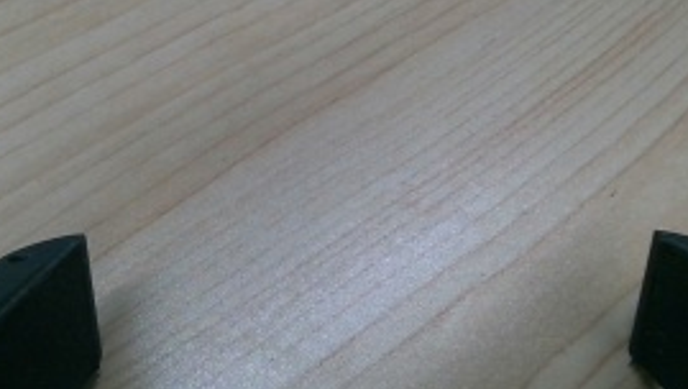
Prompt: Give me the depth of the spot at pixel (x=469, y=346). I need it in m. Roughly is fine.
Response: 0.13

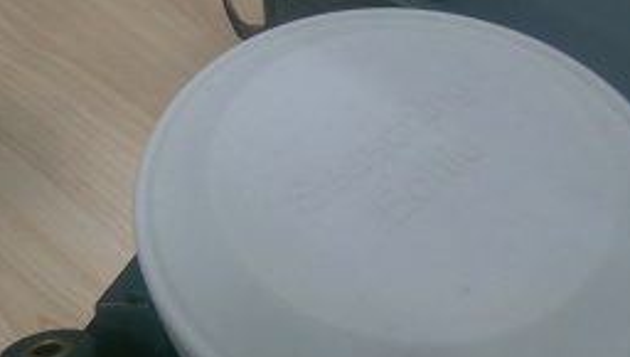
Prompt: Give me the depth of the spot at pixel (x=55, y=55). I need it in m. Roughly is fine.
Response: 0.38

